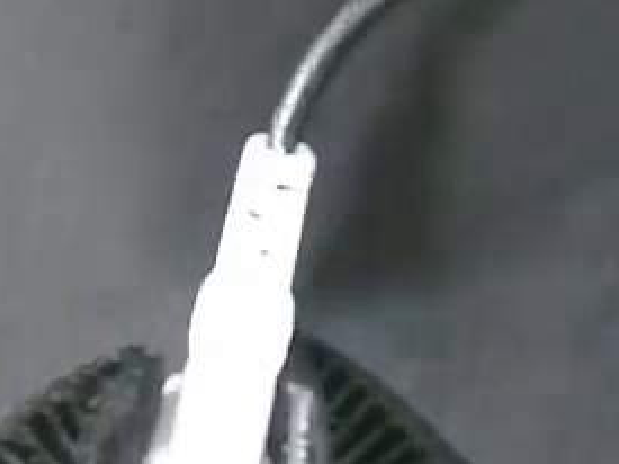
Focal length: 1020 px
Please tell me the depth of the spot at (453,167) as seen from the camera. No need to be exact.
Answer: Looks like 122 mm.
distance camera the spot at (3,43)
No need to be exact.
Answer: Somewhere near 127 mm.
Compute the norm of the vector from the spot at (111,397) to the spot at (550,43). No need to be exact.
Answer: roughly 63 mm
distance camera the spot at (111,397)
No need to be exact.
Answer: It's about 116 mm away.
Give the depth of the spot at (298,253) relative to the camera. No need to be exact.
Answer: The camera is 131 mm from the spot at (298,253).
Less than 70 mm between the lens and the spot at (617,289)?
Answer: No.
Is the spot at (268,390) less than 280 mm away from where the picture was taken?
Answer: Yes.
